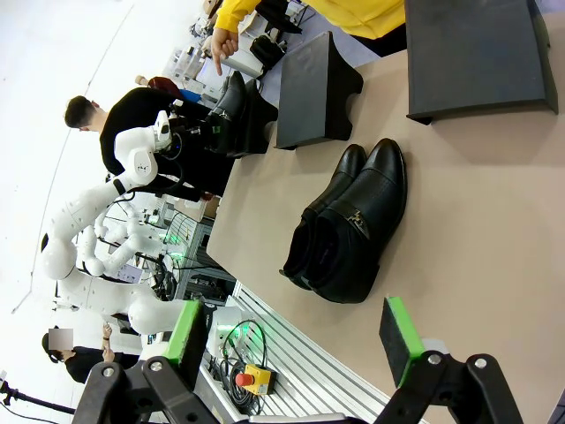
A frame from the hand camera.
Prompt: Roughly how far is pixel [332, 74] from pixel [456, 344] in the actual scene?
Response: Roughly 53.8 centimetres.

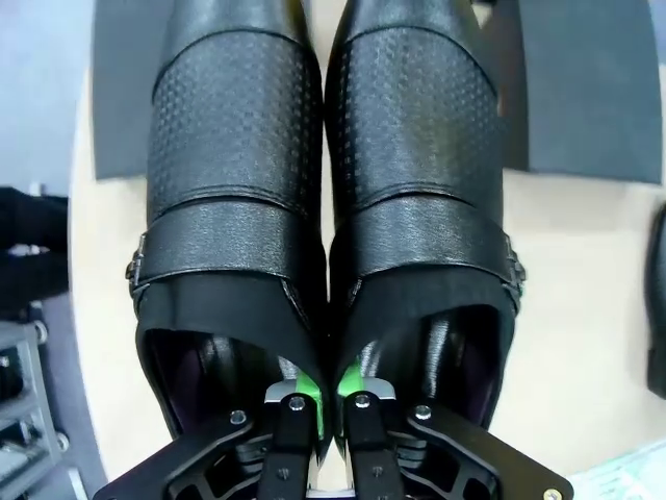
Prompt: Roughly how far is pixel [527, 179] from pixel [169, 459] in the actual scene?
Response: Roughly 41.1 centimetres.

